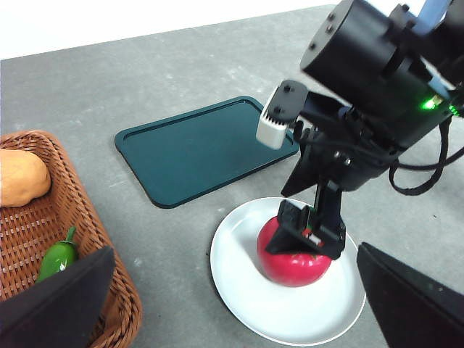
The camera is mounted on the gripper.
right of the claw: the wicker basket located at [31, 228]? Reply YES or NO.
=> NO
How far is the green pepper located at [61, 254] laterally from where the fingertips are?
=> 17 cm left
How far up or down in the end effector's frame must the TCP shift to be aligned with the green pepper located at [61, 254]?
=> 12 cm down
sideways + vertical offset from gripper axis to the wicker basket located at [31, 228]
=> 24 cm left, then 12 cm down
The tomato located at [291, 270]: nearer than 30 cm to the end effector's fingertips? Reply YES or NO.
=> YES
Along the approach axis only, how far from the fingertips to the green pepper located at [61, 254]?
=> 17 cm
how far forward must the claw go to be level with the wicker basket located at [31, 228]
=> 23 cm
